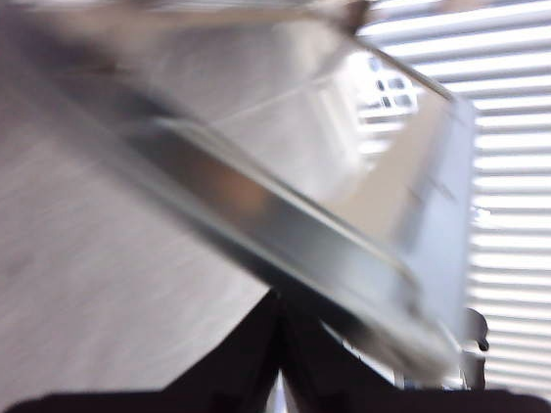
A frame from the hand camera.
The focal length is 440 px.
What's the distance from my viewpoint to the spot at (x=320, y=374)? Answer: 8.3 centimetres
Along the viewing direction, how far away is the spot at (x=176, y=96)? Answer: 27.2 centimetres
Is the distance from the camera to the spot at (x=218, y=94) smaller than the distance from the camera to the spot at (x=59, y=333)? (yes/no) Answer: no
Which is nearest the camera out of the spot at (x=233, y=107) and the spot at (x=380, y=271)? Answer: the spot at (x=380, y=271)
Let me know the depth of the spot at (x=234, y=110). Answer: 34.0 centimetres
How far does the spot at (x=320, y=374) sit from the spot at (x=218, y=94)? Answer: 26.4 centimetres
